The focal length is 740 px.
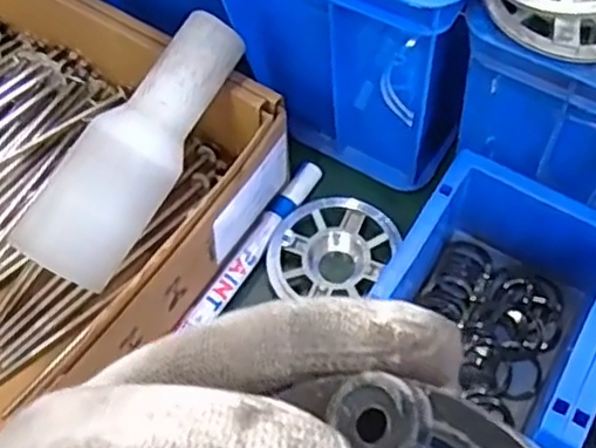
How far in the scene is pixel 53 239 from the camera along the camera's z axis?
35.9 centimetres

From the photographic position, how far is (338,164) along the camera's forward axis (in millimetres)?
487

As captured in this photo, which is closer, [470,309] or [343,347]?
[343,347]

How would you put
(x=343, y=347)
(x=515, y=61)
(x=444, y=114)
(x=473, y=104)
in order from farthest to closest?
(x=444, y=114)
(x=473, y=104)
(x=515, y=61)
(x=343, y=347)

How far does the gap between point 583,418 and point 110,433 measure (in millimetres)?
275

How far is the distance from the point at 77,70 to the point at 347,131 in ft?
0.592

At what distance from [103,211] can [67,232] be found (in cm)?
2.0

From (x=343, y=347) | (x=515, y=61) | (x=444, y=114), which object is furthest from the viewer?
(x=444, y=114)

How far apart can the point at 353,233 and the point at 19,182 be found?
19.8cm

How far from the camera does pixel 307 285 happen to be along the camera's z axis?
1.429ft

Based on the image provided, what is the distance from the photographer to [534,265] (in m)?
0.429

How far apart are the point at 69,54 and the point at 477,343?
318mm

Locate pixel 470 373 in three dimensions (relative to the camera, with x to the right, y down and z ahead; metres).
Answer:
(0.095, 0.082, 0.408)

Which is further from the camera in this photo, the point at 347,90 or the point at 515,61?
the point at 347,90

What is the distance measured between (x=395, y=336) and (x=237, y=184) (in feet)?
0.916

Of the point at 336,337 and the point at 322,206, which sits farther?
the point at 322,206

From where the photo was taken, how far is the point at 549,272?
16.77 inches

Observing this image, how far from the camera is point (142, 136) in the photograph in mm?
376

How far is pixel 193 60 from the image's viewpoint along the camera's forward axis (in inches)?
15.00

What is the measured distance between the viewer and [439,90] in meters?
0.445

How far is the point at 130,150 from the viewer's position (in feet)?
1.220

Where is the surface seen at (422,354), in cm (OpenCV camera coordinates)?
(2.0, 2.1, 12.0)

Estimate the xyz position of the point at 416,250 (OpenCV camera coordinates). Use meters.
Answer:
(0.060, 0.013, 0.373)
